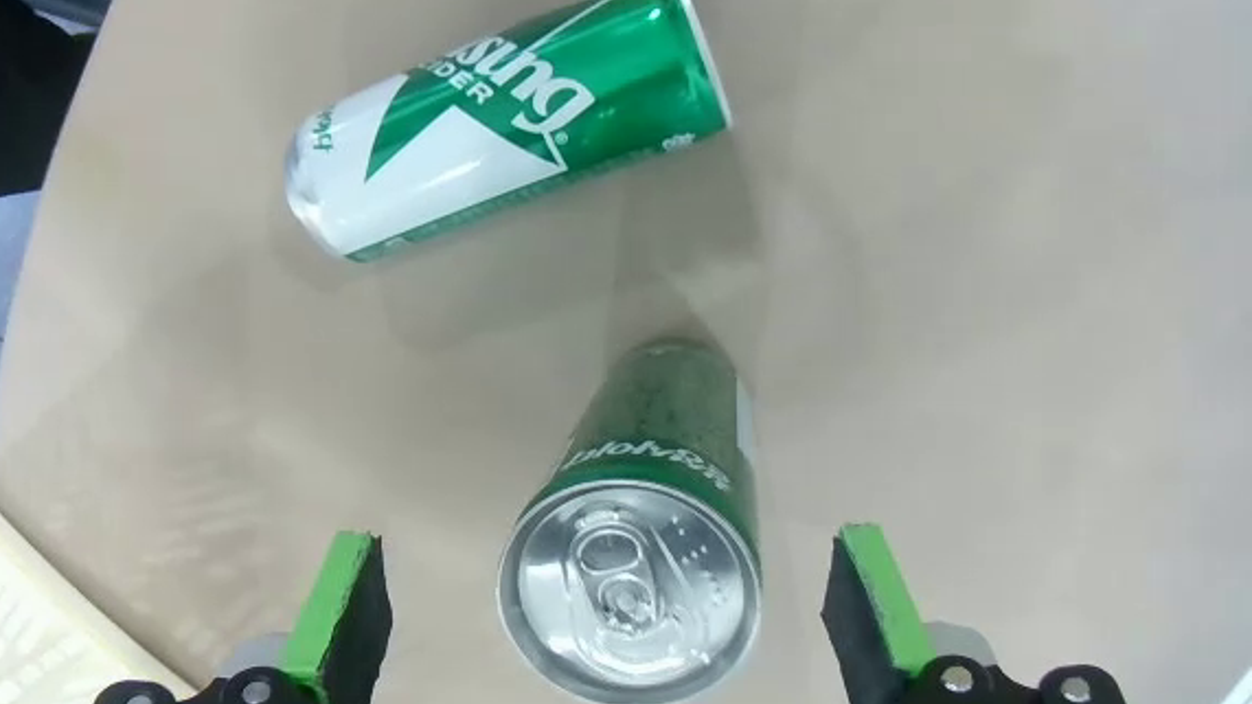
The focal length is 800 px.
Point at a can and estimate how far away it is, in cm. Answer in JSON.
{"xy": [606, 82], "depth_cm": 20.8}
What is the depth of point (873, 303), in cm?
25.0
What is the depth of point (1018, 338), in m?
0.24
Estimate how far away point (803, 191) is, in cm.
24.9
